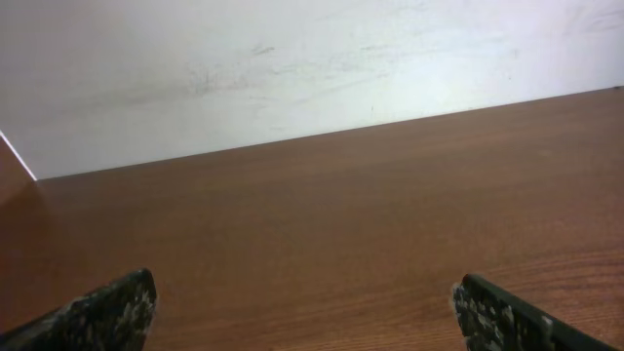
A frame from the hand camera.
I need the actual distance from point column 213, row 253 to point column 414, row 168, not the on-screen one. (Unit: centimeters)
30.6 cm
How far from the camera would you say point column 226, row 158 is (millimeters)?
603 mm
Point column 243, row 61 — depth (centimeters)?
56.4 cm
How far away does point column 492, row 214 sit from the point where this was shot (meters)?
0.362 m
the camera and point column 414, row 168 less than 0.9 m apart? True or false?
true
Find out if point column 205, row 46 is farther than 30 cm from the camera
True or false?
true
